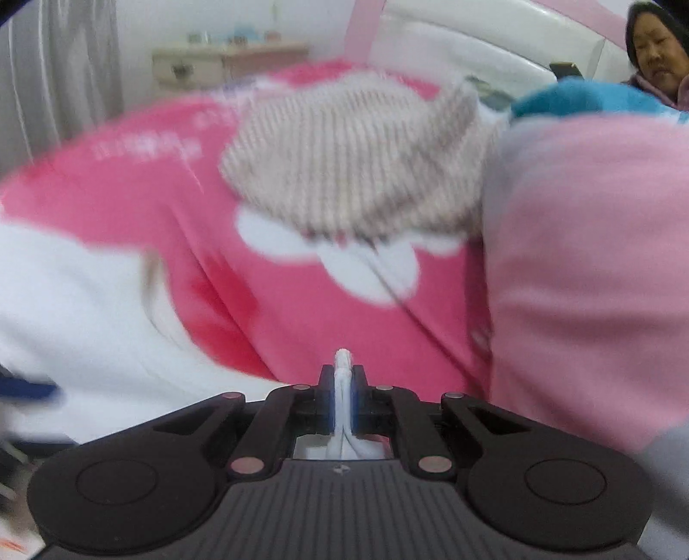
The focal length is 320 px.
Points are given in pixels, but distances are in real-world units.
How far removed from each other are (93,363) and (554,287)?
0.26 m

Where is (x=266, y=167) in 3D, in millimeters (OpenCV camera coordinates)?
(-81, -137, 319)

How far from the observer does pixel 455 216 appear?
0.30m

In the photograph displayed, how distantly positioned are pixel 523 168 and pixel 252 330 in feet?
0.66

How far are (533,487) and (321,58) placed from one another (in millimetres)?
1255

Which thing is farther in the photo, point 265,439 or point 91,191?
point 91,191

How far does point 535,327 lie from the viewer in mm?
134

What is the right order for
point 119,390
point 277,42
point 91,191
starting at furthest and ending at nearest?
1. point 277,42
2. point 91,191
3. point 119,390

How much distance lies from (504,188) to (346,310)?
14.4 cm

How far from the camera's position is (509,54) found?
1.887ft

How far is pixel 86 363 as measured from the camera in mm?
157

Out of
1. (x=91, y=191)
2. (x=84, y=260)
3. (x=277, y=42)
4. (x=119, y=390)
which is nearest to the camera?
(x=119, y=390)

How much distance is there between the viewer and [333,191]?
303 millimetres

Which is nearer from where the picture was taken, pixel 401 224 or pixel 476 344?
pixel 476 344

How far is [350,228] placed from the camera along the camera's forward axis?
11.43 inches

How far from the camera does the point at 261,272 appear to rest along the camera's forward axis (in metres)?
0.24

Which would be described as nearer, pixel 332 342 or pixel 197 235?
pixel 332 342

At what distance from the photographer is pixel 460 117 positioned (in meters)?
0.29

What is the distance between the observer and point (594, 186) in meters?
0.10

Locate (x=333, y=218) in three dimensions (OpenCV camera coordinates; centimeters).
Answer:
(-0.9, -7.1, 28.9)

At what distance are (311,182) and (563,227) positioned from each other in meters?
0.24

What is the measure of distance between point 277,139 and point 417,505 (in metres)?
0.38

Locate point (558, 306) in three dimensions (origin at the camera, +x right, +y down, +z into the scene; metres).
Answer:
(0.092, 0.004, 0.117)
